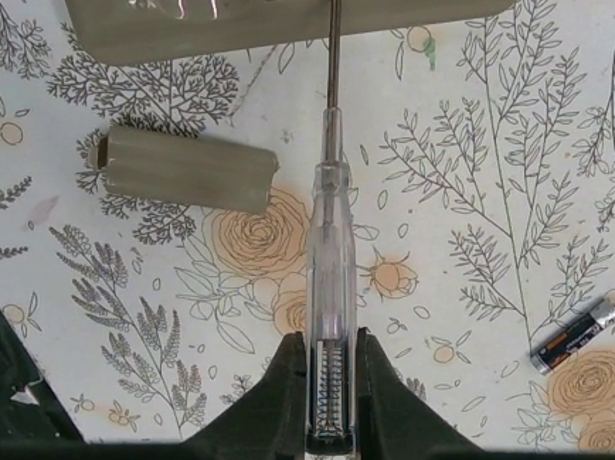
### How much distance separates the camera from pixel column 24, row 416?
24.8cm

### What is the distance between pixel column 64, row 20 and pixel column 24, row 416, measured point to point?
17.0cm

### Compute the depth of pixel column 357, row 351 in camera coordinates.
12.4cm

